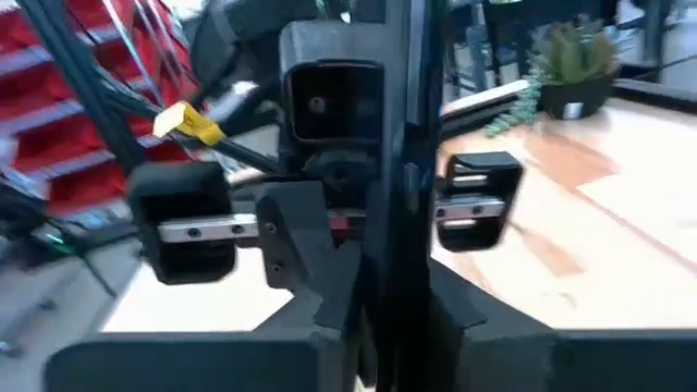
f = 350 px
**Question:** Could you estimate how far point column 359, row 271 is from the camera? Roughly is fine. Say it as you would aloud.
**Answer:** Eight centimetres

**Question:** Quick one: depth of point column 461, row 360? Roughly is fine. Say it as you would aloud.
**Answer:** Six centimetres

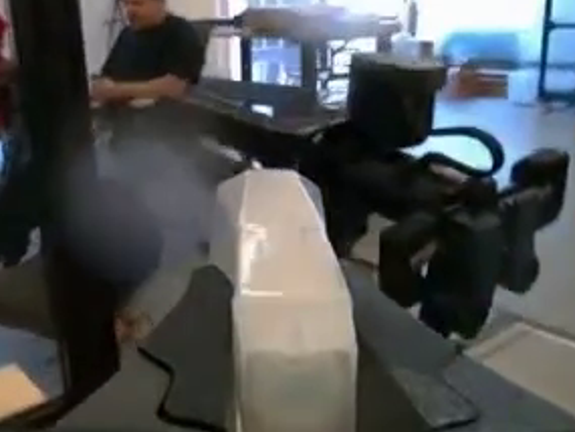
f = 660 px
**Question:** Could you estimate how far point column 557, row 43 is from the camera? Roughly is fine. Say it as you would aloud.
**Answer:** Four hundred thirty-eight centimetres

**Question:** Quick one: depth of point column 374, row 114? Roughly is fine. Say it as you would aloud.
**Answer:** Fifty-one centimetres

